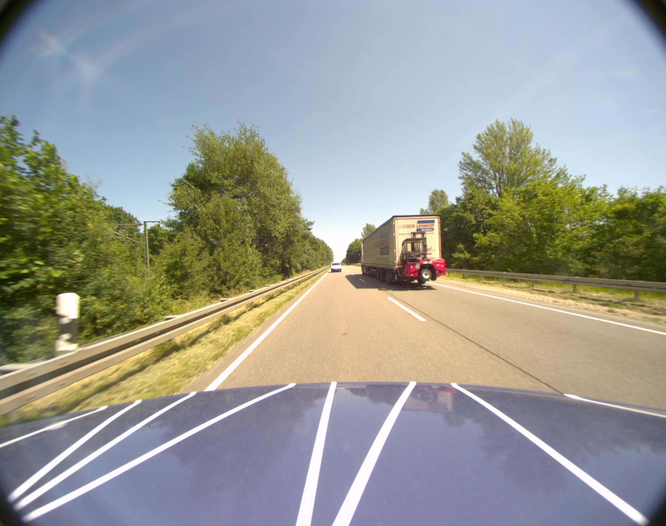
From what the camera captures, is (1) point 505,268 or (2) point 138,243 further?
(1) point 505,268

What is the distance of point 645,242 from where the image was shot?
11445 mm

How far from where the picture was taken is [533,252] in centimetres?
1735

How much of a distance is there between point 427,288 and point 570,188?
11.4 m

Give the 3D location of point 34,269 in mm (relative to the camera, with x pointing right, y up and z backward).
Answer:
(-5162, -62, -4022)

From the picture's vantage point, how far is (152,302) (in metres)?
7.12

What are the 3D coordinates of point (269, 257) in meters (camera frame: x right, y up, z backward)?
(-5.98, 0.71, -21.75)

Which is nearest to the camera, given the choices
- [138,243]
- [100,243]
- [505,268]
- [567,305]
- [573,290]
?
[100,243]

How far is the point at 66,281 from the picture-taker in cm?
415

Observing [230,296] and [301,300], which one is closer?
[301,300]

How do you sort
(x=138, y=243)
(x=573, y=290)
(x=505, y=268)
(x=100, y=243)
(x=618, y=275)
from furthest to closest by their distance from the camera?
(x=505, y=268) > (x=618, y=275) > (x=573, y=290) > (x=138, y=243) > (x=100, y=243)

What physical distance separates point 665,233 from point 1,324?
22312 millimetres

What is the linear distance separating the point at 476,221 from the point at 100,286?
31.7 m

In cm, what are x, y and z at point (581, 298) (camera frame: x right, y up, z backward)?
(1002, -131, -949)

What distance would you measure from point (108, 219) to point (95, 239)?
6.29 ft

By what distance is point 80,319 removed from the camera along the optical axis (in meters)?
4.50

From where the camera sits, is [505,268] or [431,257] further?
[505,268]

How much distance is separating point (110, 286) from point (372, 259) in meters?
17.2

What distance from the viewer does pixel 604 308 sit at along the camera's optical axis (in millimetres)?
7943

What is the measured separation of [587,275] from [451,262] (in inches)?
366

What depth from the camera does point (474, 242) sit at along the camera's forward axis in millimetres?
27396

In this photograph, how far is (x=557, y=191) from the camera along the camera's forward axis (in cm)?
1489

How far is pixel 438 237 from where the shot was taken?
10753mm
